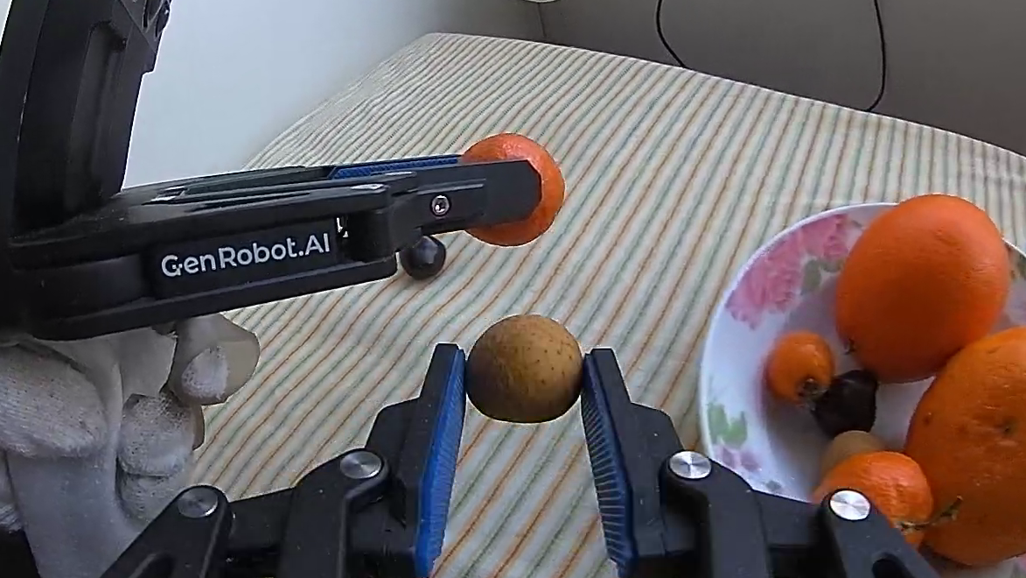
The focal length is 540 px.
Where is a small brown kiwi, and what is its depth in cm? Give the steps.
Pixel: (524, 363)
Edge pixels: (467, 363), (581, 374)
Size in the image = √((581 - 467)² + (374 - 363)²) = 115 px
Physical size ≈ 2.5 cm
Depth = focal length · physical size / size in the image = 540 · 2.5 / 115 = 11.7 cm
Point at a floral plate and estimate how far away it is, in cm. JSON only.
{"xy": [763, 438], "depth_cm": 15.6}
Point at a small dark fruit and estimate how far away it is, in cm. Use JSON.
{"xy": [845, 406], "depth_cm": 15.1}
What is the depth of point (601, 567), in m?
0.153
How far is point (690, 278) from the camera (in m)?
0.237
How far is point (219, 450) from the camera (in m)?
0.214
